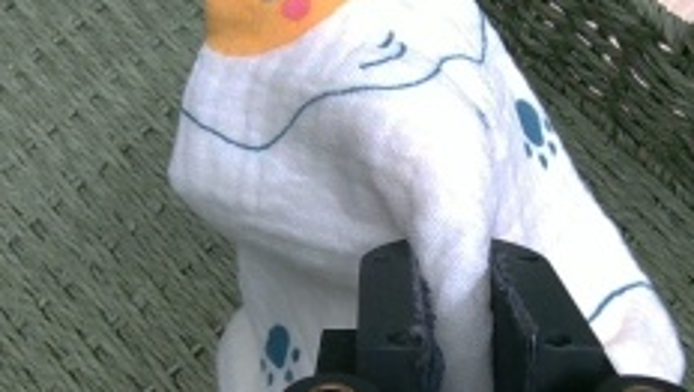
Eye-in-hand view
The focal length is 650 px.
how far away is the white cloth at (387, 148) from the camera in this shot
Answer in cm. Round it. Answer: 10
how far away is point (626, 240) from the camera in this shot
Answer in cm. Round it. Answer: 22
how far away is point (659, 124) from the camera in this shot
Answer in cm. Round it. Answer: 20
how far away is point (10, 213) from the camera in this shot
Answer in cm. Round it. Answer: 24
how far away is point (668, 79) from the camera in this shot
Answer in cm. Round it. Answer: 18
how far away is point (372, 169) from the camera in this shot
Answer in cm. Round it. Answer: 11
